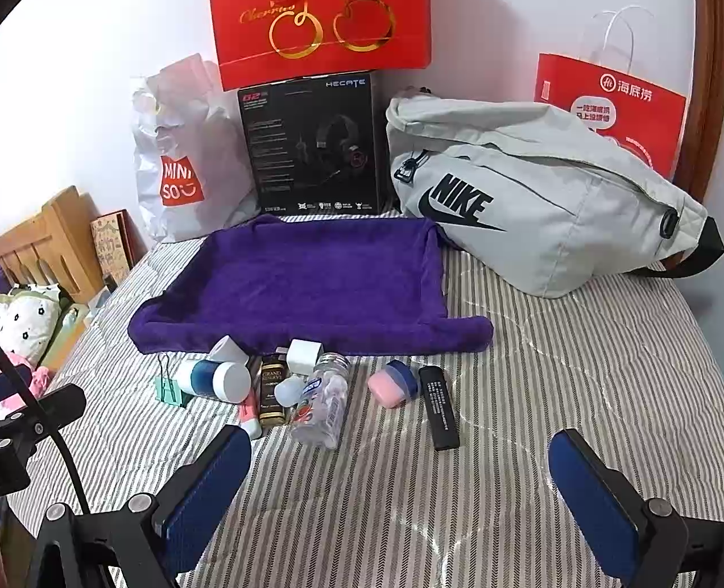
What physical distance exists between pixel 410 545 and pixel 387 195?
1.672ft

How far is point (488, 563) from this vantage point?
174 mm

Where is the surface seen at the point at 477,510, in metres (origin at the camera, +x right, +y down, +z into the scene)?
(0.081, 0.156, 0.207)

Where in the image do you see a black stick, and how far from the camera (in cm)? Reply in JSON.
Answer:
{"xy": [439, 408], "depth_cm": 27.1}

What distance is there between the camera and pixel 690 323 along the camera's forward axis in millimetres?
308

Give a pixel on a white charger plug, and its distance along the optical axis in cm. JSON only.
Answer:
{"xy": [302, 355], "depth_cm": 31.3}

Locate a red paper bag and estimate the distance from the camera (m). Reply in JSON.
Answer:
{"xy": [615, 106], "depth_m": 0.339}

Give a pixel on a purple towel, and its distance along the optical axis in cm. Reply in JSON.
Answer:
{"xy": [314, 284], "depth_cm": 42.6}

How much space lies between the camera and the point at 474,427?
0.263m

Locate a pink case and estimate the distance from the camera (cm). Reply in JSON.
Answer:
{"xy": [387, 389], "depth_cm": 28.6}

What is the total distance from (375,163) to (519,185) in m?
0.236

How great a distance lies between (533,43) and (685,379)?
0.519 meters

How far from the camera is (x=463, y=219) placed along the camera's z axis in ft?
1.344

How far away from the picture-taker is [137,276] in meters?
0.522

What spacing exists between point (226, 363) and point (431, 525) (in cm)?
21.4

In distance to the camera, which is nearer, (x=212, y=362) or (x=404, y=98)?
(x=212, y=362)

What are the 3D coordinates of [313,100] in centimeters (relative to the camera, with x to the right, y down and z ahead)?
(-7.7, -28.2, 45.2)

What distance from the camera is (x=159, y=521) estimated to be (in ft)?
0.189

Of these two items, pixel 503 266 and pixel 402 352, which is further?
pixel 503 266

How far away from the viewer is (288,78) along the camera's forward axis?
43.8 centimetres

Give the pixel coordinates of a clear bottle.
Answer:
(322, 402)

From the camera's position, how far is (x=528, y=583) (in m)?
0.156

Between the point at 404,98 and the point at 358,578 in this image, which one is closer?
the point at 358,578
